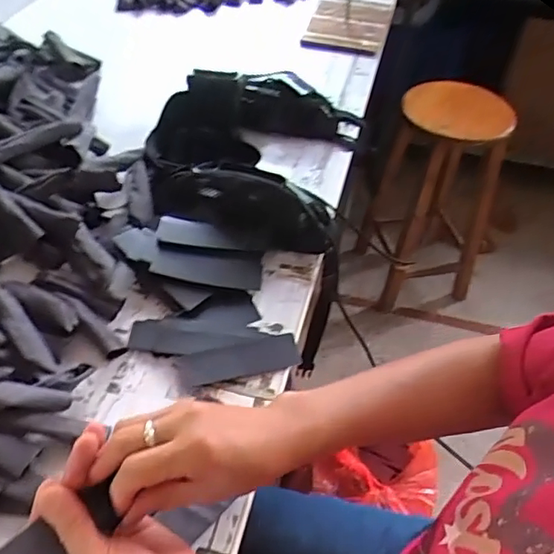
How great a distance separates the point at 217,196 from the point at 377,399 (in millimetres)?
465

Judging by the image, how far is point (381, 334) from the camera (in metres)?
1.678

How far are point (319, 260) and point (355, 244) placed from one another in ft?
3.691

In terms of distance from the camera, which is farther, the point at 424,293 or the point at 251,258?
the point at 424,293

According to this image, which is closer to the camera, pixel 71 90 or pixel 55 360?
pixel 55 360

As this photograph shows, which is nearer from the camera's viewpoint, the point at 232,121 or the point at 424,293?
the point at 232,121

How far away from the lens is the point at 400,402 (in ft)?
1.495

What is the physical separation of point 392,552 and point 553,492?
0.419m

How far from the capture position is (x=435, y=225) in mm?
1930

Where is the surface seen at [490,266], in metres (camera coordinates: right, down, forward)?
(0.767, -0.036, 2.007)

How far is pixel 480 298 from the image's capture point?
2021 mm

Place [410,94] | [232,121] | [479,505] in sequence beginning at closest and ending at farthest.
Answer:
[479,505], [232,121], [410,94]

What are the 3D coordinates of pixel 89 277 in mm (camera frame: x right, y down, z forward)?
(-243, 0, 724)

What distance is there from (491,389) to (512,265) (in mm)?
1732

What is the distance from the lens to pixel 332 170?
3.195 feet

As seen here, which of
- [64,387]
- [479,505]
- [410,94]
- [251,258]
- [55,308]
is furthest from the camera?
[410,94]

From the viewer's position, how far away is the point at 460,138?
1.395 meters

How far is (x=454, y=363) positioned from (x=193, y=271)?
399mm

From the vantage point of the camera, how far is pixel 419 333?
5.611 feet

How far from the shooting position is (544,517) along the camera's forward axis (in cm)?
29.9

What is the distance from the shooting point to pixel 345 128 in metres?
1.050

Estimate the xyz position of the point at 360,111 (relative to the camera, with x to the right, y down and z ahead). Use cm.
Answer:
(16.8, -33.3, 112.1)

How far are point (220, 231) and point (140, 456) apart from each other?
0.477 meters
